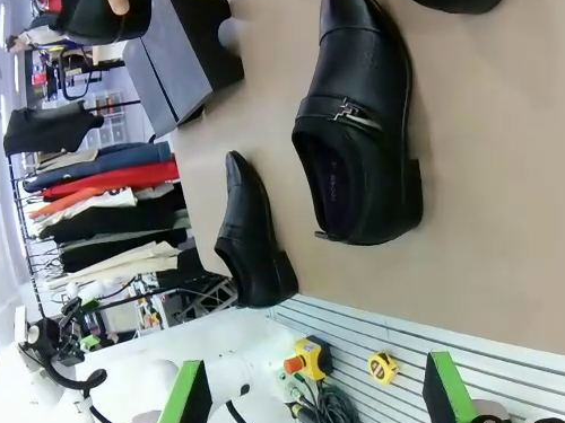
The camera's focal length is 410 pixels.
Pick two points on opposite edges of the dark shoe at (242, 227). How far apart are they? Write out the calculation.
Real size ≈ 21.9 cm
Opposite edges: (227, 183), (270, 305)
Size in pixels = √((270 − 227)² + (305 − 183)²) = 129 px
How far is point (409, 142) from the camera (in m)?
0.39
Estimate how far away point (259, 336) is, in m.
2.25
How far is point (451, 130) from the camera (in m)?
0.34
